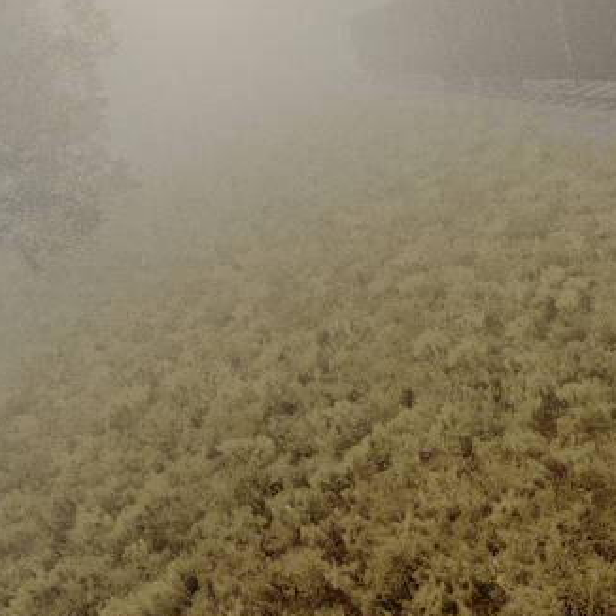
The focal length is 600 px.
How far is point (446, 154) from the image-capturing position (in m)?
20.7

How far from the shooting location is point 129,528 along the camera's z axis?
29.7 ft

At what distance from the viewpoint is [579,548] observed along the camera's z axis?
19.5ft

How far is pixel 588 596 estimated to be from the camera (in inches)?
210

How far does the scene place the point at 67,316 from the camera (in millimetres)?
19830

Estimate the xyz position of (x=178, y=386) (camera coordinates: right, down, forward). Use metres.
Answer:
(-2.49, 1.54, 12.43)

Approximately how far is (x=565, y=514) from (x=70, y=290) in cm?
2119

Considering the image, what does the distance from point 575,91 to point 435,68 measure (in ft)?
31.4

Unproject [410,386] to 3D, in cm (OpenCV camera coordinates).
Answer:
(165, 123, 941)

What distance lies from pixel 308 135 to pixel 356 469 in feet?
98.3

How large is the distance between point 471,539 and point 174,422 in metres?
6.10

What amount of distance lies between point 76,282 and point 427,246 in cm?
1487

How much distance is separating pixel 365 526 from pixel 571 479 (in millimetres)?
2567

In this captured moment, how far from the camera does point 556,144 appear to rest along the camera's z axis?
16.3 m

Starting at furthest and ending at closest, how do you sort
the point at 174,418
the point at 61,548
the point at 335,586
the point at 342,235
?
the point at 342,235
the point at 174,418
the point at 61,548
the point at 335,586

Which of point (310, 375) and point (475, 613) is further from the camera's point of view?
point (310, 375)

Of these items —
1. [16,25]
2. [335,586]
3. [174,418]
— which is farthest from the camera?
[16,25]

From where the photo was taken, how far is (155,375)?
1409cm

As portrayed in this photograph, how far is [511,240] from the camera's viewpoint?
12530 mm

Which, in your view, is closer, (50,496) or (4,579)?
(4,579)

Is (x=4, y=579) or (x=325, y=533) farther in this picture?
(x=4, y=579)
